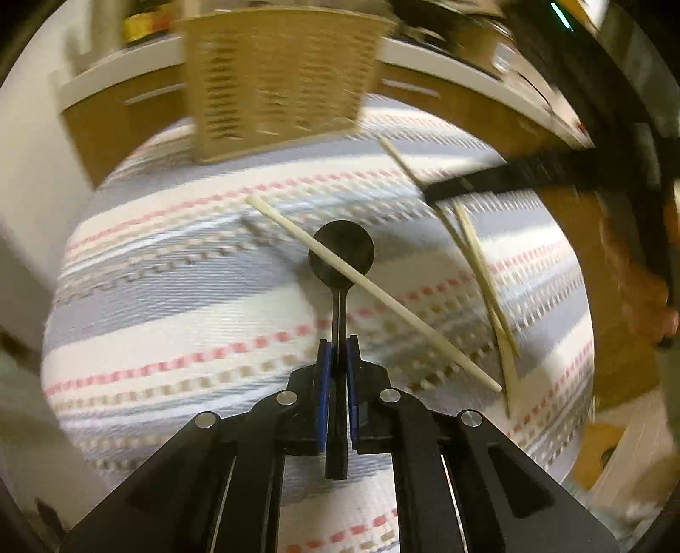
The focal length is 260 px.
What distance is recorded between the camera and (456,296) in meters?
0.184

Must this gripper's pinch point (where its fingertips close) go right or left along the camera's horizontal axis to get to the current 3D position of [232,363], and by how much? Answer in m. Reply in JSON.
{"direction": "left", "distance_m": 0.061}

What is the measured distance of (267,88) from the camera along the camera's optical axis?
17.6 centimetres

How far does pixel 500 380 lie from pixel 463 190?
0.443ft

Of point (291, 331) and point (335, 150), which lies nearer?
point (291, 331)

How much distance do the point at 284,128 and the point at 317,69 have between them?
7.0 cm

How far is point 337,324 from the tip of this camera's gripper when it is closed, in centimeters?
1.3

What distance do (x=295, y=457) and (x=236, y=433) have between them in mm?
70

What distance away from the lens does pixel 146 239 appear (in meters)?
0.161

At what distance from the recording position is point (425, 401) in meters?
0.141

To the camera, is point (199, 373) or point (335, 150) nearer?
point (199, 373)

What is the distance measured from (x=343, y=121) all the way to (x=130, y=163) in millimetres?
247

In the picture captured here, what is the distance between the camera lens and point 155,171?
0.195 metres

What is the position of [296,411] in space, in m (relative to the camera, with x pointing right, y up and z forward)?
(-0.014, -0.042, 0.076)

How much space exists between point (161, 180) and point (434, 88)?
56.2 cm

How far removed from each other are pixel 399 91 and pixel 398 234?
17.26 inches

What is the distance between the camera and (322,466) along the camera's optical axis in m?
0.114

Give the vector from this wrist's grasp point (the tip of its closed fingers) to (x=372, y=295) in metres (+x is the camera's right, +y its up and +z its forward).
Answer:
(0.021, 0.026, 0.040)

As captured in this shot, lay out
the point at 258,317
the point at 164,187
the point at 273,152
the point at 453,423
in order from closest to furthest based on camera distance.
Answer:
the point at 453,423 → the point at 258,317 → the point at 164,187 → the point at 273,152

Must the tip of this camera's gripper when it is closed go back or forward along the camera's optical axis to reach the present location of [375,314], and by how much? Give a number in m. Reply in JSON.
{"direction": "forward", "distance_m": 0.034}

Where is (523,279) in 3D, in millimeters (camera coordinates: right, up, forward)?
(178, 3, 209)

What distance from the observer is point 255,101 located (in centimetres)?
18.1

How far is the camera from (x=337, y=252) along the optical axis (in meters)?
0.149

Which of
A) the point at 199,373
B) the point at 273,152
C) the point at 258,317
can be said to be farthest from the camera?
the point at 273,152

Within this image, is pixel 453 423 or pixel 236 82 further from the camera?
pixel 236 82

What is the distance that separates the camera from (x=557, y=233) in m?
0.273

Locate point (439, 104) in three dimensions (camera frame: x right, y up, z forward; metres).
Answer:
(0.233, 0.419, 0.479)
